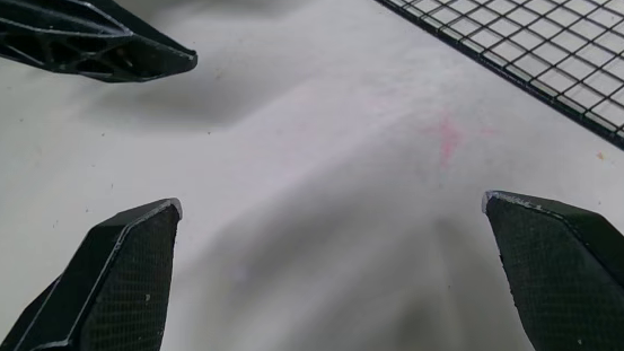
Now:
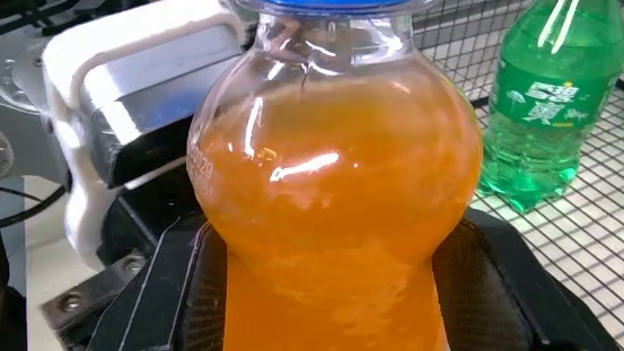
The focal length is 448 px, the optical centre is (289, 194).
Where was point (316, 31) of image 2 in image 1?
out of view
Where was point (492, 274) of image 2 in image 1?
on the gripper
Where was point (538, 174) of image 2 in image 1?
out of view
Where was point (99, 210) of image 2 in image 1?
out of view
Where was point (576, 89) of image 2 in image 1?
out of view
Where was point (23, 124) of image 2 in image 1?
out of view
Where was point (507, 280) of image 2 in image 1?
on the gripper
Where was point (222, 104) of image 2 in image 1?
out of view
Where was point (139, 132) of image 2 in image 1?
out of view
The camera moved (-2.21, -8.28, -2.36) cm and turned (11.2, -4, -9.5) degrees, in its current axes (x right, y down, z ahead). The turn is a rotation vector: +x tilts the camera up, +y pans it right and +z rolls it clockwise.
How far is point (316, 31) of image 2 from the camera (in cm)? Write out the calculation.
Same point in image 1: out of view, so can't triangulate
Depth ≈ 6.9 cm
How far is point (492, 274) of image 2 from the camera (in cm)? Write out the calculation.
Same point in image 1: it moves with the camera, so can't triangulate
Depth ≈ 7.0 cm
